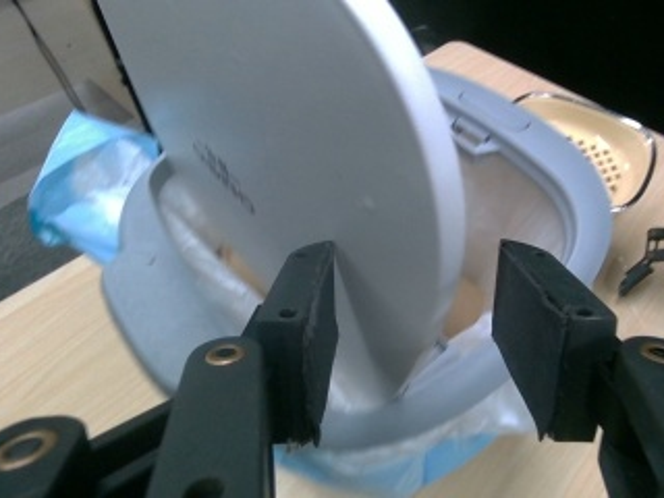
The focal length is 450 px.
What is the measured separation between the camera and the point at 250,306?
188 millimetres

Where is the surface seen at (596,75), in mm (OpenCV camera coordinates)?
(865, -568, 1393)

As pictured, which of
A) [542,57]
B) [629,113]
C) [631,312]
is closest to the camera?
[631,312]

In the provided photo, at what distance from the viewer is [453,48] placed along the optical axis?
0.727m

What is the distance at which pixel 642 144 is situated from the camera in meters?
0.390

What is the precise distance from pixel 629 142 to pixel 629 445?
0.435 m

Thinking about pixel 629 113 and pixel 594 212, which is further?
pixel 629 113

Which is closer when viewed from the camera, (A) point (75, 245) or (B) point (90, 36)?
(A) point (75, 245)

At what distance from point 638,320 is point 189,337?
43.9cm

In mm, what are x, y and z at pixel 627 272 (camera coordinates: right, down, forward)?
(297, 24, 426)

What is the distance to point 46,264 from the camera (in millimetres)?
1351

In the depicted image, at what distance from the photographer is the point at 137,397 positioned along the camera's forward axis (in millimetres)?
413

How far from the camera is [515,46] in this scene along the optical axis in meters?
1.572

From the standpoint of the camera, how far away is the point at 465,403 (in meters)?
0.151

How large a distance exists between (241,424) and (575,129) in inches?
18.85

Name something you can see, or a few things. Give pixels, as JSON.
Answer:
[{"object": "lid", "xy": [287, 156]}]

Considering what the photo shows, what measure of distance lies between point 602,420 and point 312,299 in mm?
53

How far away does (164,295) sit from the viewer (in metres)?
0.172
